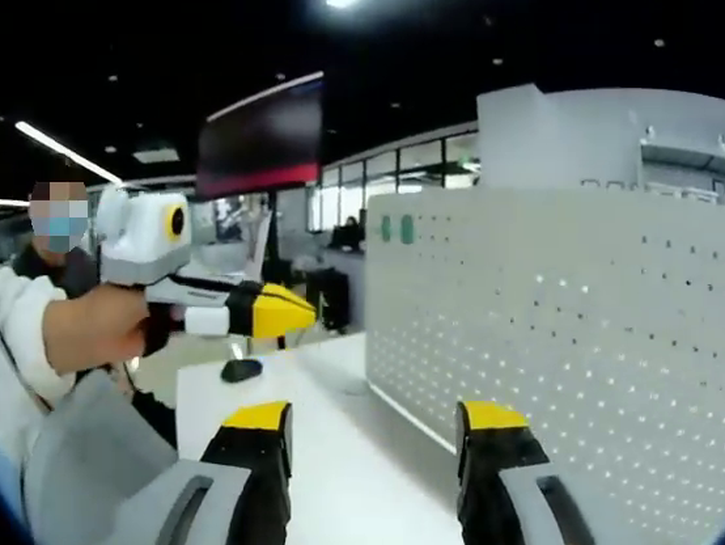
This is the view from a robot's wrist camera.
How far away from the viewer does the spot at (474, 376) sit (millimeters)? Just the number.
308
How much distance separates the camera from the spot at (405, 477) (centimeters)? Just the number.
29.9
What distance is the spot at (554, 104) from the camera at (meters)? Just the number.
1.856
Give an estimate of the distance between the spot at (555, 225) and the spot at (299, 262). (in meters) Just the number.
4.630
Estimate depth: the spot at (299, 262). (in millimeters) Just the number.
4663
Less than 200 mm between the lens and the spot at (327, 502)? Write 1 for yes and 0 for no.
0
